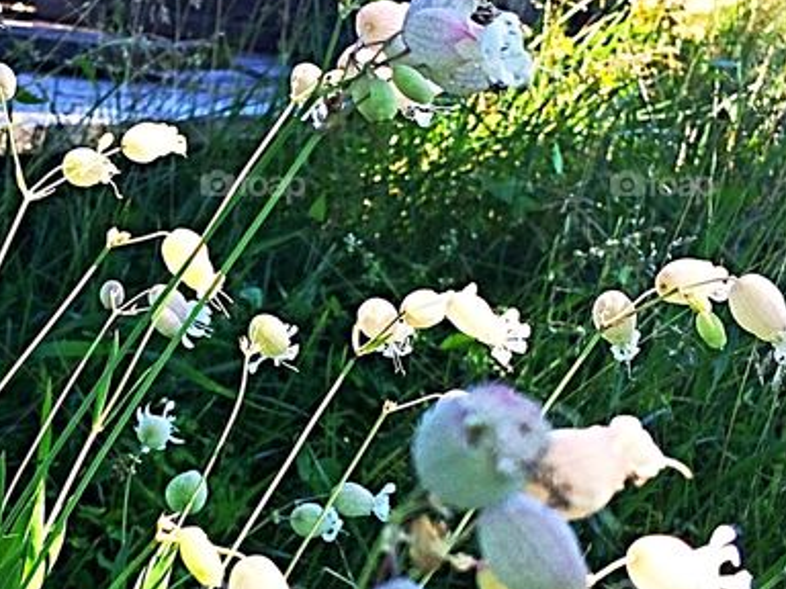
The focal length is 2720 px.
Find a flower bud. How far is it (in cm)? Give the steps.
Position in the image: (598, 465)
Edge pixels: (531, 487), (660, 448)
Size in pixels = sqrt((660 - 531)^2 + (487 - 448)^2) = 135 px
True size ≈ 1.4 cm
Depth = focal length * true size / size in pixels = 2720 * 1.4 / 135 = 28.2 cm
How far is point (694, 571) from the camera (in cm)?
31.5
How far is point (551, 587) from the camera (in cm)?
28.0
